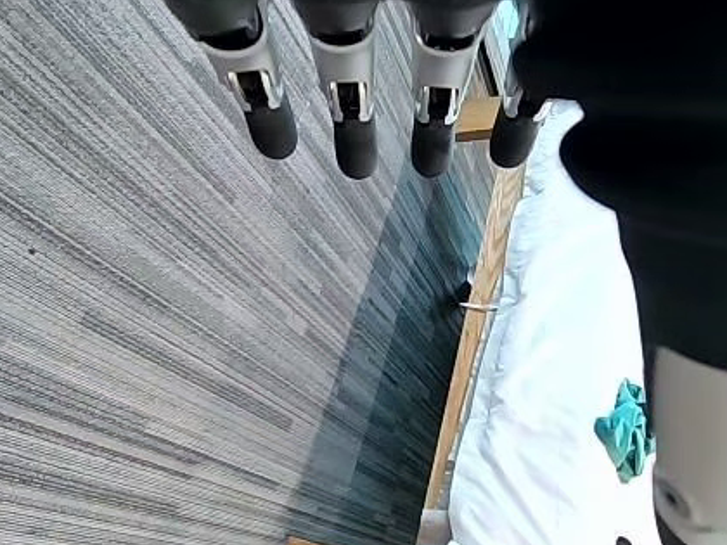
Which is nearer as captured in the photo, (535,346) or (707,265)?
(707,265)

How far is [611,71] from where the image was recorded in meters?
0.06

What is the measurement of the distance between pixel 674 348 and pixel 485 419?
2.495 feet

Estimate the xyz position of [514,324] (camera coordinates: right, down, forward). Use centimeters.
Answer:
(25.0, 8.6, 86.5)

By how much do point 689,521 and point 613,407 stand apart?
686 mm

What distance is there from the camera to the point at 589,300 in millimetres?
801

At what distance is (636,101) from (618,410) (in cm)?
75.0

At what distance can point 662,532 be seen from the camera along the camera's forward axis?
0.376 feet

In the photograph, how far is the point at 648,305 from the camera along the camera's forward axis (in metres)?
0.08

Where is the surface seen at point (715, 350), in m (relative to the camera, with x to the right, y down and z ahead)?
(0.052, 0.012, 0.075)

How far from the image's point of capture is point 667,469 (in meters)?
0.10

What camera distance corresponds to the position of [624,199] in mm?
68

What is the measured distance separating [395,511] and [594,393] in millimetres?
540

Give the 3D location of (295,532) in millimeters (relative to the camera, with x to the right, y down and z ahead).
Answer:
(-100, 392, 831)

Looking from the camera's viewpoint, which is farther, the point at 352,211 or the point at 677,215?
the point at 352,211

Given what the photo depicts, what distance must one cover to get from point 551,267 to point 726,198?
0.87m

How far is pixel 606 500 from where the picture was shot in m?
0.66

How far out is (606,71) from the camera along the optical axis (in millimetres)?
62

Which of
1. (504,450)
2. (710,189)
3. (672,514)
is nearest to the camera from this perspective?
(710,189)

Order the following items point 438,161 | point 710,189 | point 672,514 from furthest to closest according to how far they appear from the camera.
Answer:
point 438,161, point 672,514, point 710,189

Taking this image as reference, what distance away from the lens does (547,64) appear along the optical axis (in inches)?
2.66

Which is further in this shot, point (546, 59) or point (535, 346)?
point (535, 346)

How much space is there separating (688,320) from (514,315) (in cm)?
83.1
